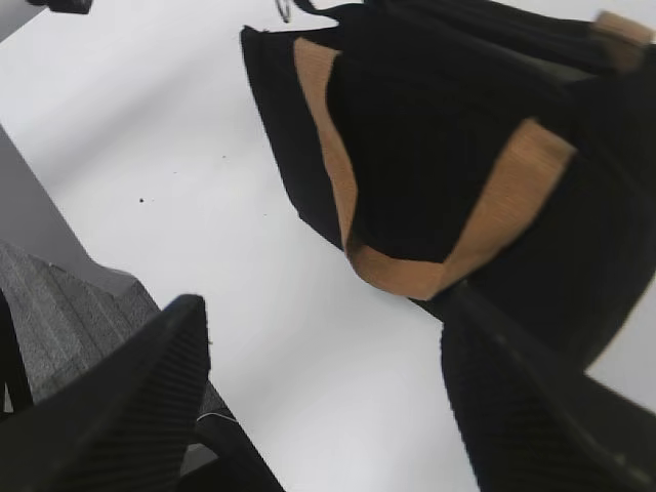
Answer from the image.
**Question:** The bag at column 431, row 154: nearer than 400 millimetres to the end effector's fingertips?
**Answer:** yes

